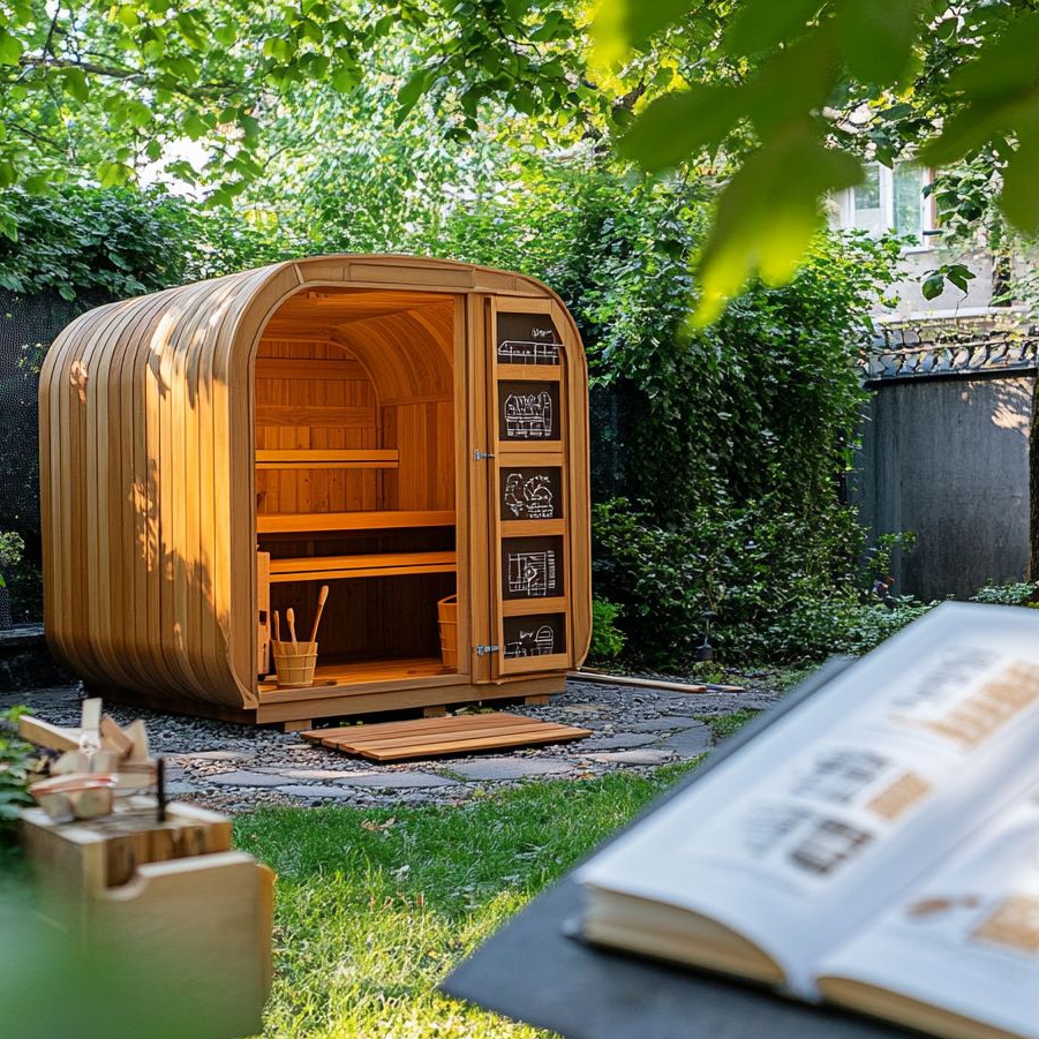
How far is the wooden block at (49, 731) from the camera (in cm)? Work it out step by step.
Edges: (18, 727), (79, 743)
Physical size ≈ 9.6 cm
Size in the image = √((79 − 18)² + (743 − 727)²) = 63 px
Focal length ≈ 1570 px
Distance = focal length × physical size / size in the image = 1570 × 9.6 / 63 = 239.2 cm
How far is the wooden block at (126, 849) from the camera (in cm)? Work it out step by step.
Edges: (24, 852), (231, 845)
Physical size ≈ 26.8 cm
Size in the image = √((231 − 24)² + (852 − 845)²) = 207 px
Distance = focal length × physical size / size in the image = 1570 × 26.8 / 207 = 203.3 cm
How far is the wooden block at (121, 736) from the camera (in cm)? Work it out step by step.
Edges: (138, 721), (138, 761)
Physical size ≈ 5.8 cm
Size in the image = 761 − 721 = 40 px
Distance = focal length × physical size / size in the image = 1570 × 5.8 / 40 = 227.7 cm
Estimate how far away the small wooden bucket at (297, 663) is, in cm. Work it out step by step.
Edges: (295, 640), (295, 687)
Physical size ≈ 23.5 cm
Size in the image = 687 − 640 = 47 px
Distance = focal length × physical size / size in the image = 1570 × 23.5 / 47 = 785.0 cm
